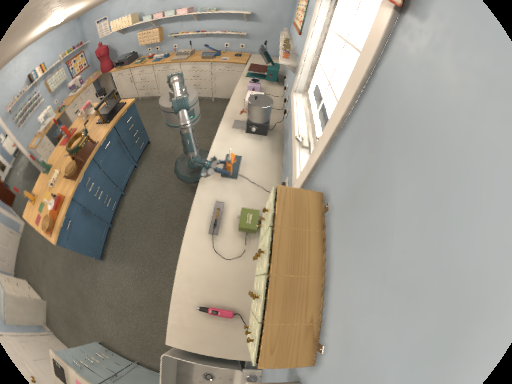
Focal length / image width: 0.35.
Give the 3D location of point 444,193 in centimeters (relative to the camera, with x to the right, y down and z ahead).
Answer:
(22.5, 0.2, 12.8)

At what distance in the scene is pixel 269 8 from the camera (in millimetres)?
1753

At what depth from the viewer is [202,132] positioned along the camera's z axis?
101.81 inches

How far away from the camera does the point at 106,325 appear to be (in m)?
1.132

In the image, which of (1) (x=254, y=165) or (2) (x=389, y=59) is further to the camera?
(1) (x=254, y=165)

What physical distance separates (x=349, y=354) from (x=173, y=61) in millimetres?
3566

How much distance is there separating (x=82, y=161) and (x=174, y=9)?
2.762 meters

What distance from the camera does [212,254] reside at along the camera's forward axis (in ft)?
3.216

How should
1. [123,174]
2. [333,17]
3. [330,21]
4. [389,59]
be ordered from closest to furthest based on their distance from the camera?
[389,59] → [333,17] → [330,21] → [123,174]

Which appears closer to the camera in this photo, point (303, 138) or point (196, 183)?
point (303, 138)

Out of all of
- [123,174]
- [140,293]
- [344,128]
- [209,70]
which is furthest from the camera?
[209,70]

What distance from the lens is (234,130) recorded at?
4.829 ft

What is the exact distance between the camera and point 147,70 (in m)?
2.334

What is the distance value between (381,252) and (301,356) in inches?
12.75

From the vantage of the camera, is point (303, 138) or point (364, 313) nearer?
point (364, 313)

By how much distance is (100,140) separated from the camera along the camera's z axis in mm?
1293

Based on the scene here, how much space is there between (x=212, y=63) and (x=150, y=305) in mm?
3432

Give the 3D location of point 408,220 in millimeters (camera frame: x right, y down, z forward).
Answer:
(217, 41, 187)

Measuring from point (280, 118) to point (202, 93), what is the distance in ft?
6.742

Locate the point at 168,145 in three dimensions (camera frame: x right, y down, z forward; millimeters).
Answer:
(-1312, -697, 2404)

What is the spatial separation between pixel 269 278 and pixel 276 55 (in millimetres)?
3424

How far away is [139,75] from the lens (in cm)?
240.3

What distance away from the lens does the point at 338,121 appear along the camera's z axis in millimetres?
428
